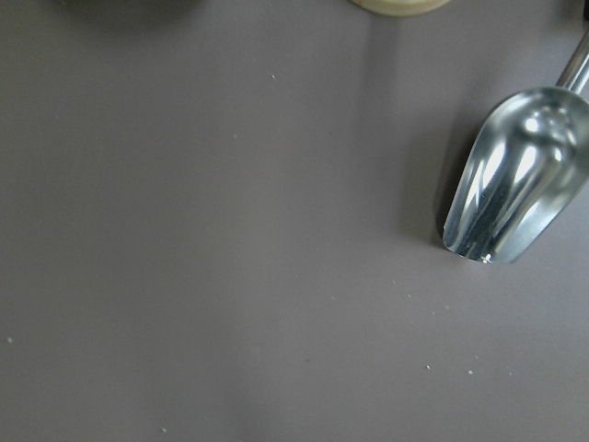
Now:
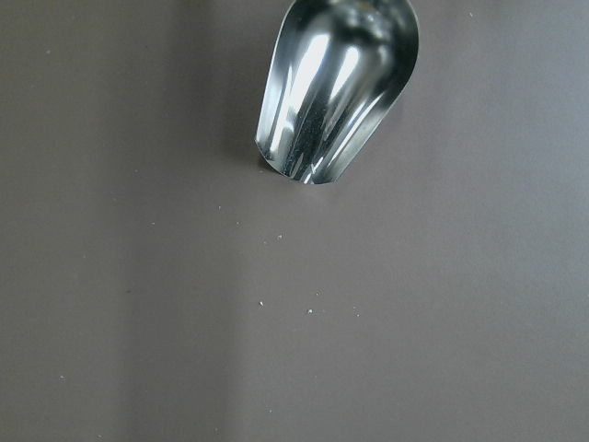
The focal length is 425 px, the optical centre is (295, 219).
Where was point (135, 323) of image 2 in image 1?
[313, 389]
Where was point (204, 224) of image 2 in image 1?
[379, 296]
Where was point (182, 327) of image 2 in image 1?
[356, 390]
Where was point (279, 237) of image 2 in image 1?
[445, 307]
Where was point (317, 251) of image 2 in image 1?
[478, 319]
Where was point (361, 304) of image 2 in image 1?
[512, 364]
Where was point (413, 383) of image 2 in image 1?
[552, 430]
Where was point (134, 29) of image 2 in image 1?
[320, 114]
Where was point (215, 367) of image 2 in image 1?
[385, 425]
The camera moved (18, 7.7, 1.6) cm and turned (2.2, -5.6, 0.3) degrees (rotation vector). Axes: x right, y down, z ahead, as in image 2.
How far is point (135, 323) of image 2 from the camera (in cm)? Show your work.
Same point in image 1: (313, 389)
Lens distortion: small
Corrected for the turn = (313, 389) rotated by (-2.2, 5.6, -0.3) degrees = (357, 410)
Shift in x = 357 - 135 = 222 px
Pixels from centre = 357 - 295 = 62 px
Depth = (focal length × move right - pixels from centre × move ahead) / shift = (425 × 18 - 62 × 1.6) / 222 = (7650 - 99.2) / 222 = 7550.8 / 222 = 34.0 cm
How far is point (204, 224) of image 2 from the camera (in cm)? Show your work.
Same point in image 1: (379, 296)
Lens distortion: small
Corrected for the turn = (379, 296) rotated by (-2.2, 5.6, -0.3) degrees = (424, 315)
Shift in x = 424 - 204 = 220 px
Pixels from centre = 424 - 295 = 129 px
Depth = (focal length × move right - pixels from centre × move ahead) / shift = (425 × 18 - 129 × 1.6) / 220 = (7650 - 206.4) / 220 = 7443.6 / 220 = 33.8 cm
